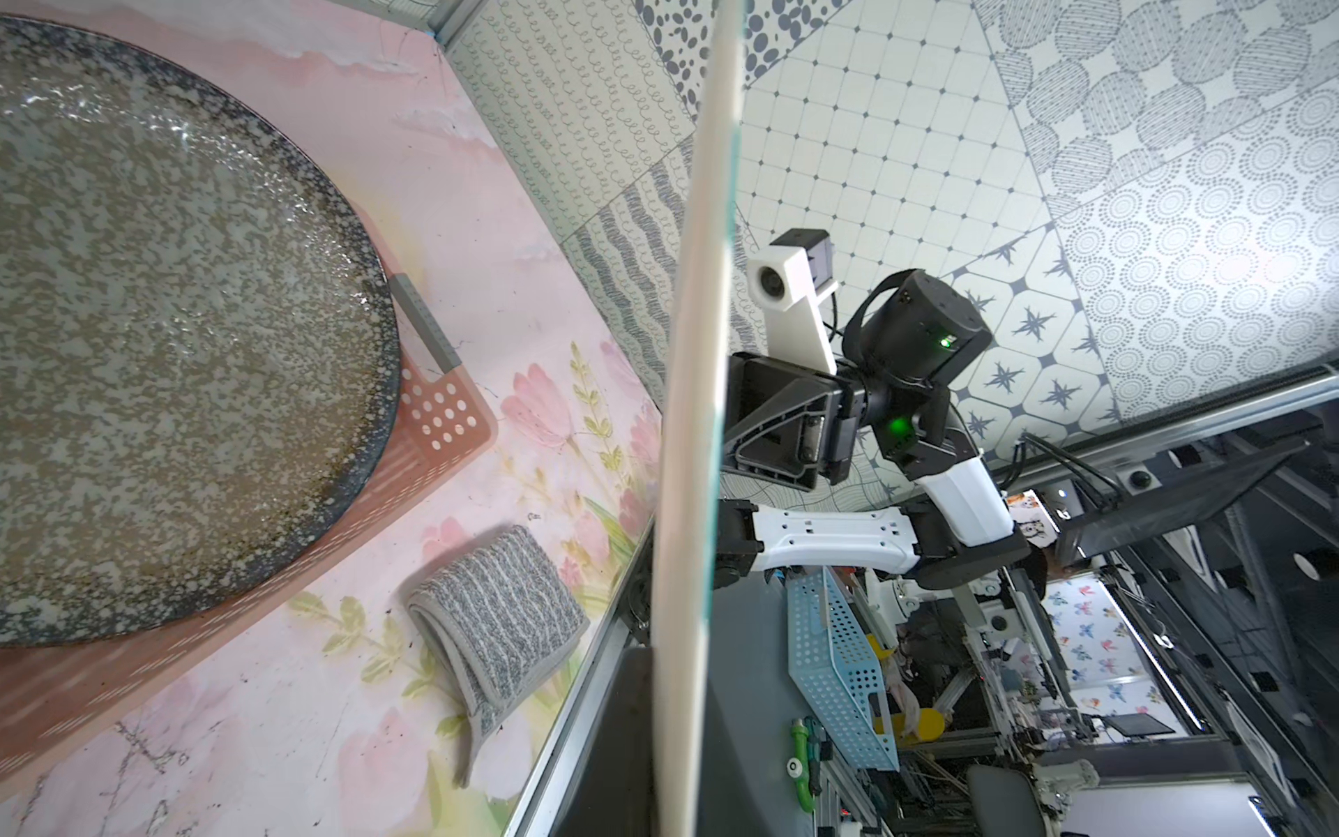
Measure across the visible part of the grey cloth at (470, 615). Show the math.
Physical size ≈ 12.1 cm
Edges: (441, 570), (524, 699)
Size in the image = sqrt((524 - 441)^2 + (699 - 570)^2) = 153 px
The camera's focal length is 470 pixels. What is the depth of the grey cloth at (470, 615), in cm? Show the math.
Distance from the camera = focal length * physical size / size in the image = 470 * 12.1 / 153 = 37.2 cm
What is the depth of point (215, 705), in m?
0.26
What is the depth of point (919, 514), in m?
0.57
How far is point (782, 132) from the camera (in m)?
0.66
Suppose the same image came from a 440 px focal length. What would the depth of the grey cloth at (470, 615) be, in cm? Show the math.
Distance from the camera = focal length * physical size / size in the image = 440 * 12.1 / 153 = 34.8 cm
